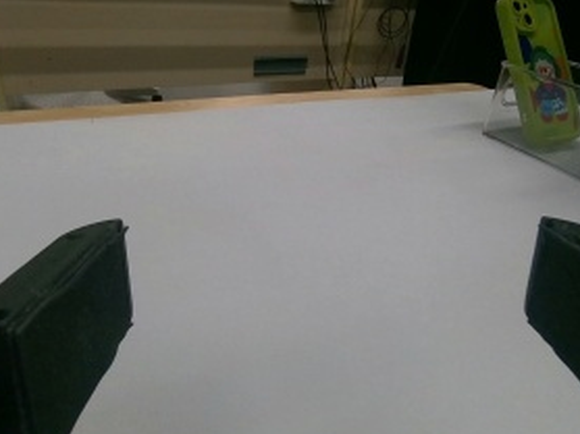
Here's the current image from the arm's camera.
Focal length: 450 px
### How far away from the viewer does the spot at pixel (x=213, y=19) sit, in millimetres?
1415 mm

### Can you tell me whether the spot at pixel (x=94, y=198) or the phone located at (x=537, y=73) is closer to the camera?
the spot at pixel (x=94, y=198)

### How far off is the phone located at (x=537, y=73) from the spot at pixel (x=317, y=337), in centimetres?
34.7 cm

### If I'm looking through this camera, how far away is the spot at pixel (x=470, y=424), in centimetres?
17.4 cm

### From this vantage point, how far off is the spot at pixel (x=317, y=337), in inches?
8.1 in

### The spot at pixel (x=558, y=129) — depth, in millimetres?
403 mm

